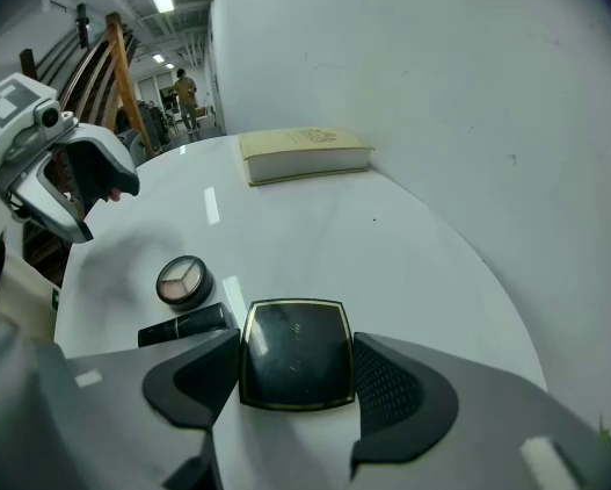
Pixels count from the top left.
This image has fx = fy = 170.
**which of the square black compact seen at column 297, row 352 and the surface at column 322, row 108 does the camera see from farther away**
surface at column 322, row 108

**Quick one: depth of the surface at column 377, row 389 (cm)? Roughly is fine. Just the number.**
6

**what is distance of the surface at column 259, row 92 to the camera
(Unit: cm) Roughly is fine. Just the number.**
70

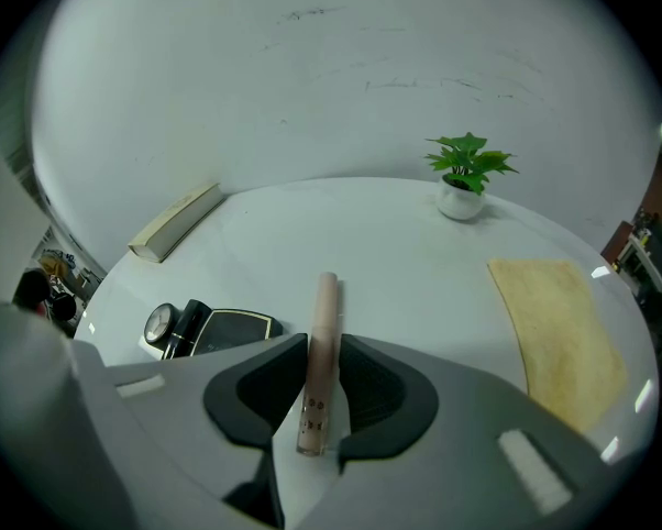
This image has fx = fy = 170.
**which of the tube seen at column 321, row 306 and the surface at column 458, row 238 does the camera see from farther away**
surface at column 458, row 238

**Quick one: depth of the surface at column 428, row 130 (cm)? Roughly is fine. Just the number.**
23

**what is distance of the surface at column 288, row 295 to the camera
(Unit: cm) Roughly is fine. Just the number.**
15

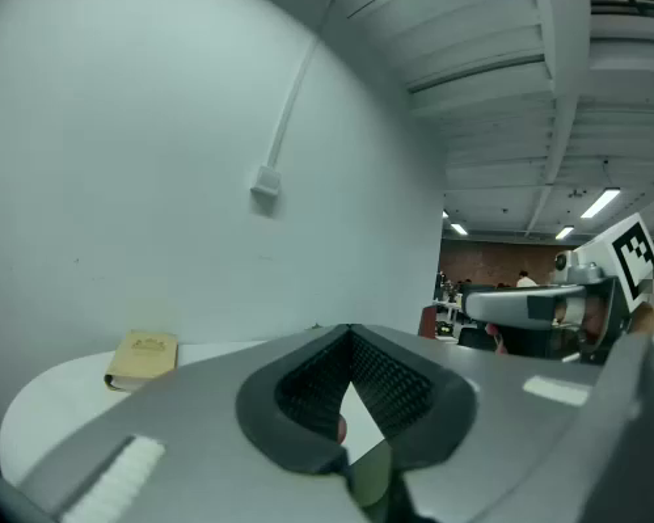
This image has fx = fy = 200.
**which of the surface at column 278, row 81 and the surface at column 510, row 180 does the camera see from farther away**
surface at column 510, row 180

**Quick one: depth of the surface at column 194, row 172 (cm)? Roughly is fine. Just the number.**
51

**what is distance of the surface at column 171, row 180 to the camera
(Unit: cm) Roughly is fine. Just the number.**
47

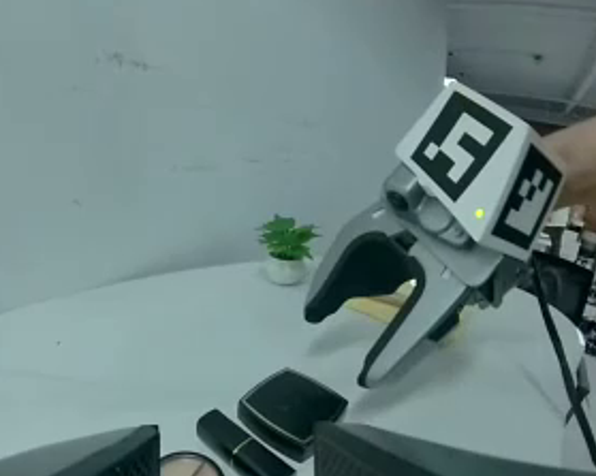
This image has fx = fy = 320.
**which of the black lipstick tube seen at column 246, row 451 and the small green plant seen at column 285, row 248 does the camera see from farther away**
small green plant

**Quick one: depth of the square black compact seen at column 293, row 408 (cm)? Roughly is fine. Just the number.**
21

**what is distance of the surface at column 171, row 244 to the camera
(Unit: cm) Roughly is fine. Just the number.**
50

